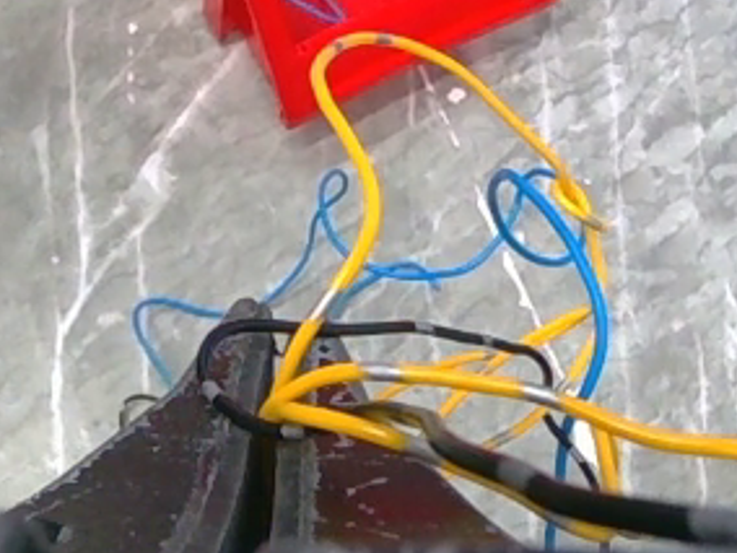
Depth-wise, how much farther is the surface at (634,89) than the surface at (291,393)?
13 inches
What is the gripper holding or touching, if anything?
It appears to be gripping a yellow cable between its jaws.
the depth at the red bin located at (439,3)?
16 inches
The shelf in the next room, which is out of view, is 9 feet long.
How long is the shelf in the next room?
9 feet
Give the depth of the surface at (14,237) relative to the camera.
16 inches
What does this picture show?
Dark, worn gripper jaws are among tangled yellow, black and blue cables above a grey, marble-patterned surface, with part of a red object at the top.
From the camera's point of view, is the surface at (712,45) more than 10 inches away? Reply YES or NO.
YES
